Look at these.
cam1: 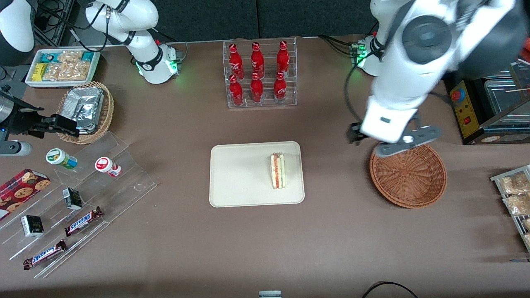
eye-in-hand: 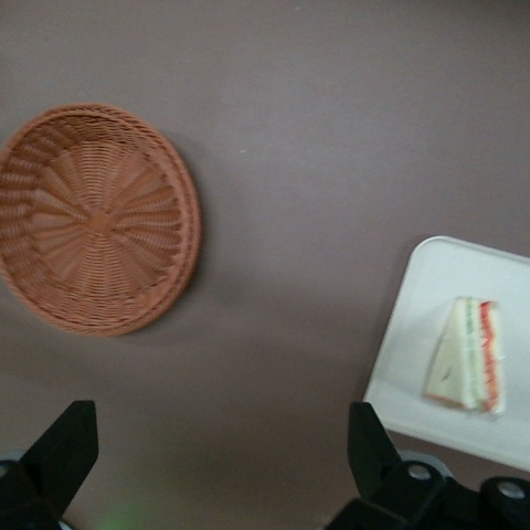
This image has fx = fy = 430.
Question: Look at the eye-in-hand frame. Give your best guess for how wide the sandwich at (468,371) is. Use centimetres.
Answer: 7.4

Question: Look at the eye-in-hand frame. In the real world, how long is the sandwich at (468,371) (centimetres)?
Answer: 13.9

